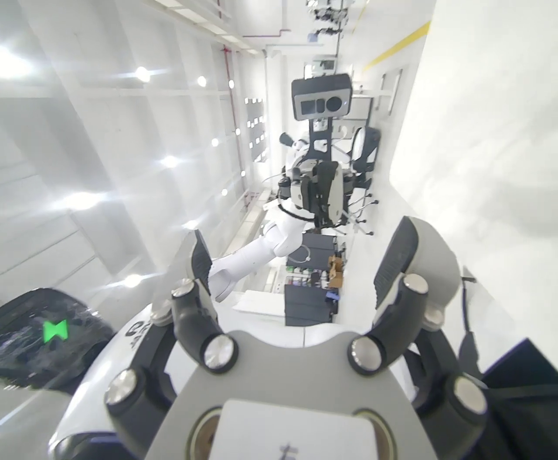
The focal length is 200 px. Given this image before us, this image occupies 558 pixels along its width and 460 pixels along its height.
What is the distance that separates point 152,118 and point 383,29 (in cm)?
495.9

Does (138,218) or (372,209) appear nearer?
(372,209)

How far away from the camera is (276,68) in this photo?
6.296 meters

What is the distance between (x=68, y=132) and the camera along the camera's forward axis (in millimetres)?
3450

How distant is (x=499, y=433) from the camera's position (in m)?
0.437

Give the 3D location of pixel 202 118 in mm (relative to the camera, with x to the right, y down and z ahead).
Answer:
(-2779, -2875, 5765)

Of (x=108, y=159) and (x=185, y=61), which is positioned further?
(x=185, y=61)

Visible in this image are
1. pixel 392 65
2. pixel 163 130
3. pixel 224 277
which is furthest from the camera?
pixel 163 130

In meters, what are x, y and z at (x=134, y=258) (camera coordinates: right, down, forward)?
(-3.763, 1.012, 4.528)

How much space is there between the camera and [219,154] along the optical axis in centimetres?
655.1

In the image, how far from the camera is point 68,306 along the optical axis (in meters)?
0.463

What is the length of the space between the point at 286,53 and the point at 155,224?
6.262 meters

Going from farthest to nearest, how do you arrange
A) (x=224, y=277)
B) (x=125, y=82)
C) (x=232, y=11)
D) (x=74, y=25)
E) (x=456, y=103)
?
(x=232, y=11)
(x=125, y=82)
(x=74, y=25)
(x=224, y=277)
(x=456, y=103)

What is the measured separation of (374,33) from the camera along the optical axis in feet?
10.747

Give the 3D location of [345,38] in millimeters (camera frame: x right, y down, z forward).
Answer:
(1282, -4574, 5016)

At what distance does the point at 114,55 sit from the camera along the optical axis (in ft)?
12.775

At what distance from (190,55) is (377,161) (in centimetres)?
589.1

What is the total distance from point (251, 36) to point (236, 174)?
13.955 ft

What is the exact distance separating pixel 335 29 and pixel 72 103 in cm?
604.2

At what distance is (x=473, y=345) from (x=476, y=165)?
2.216ft

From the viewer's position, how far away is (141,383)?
0.200ft

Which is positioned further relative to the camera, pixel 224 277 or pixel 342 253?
pixel 342 253

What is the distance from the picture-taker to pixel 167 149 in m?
4.881
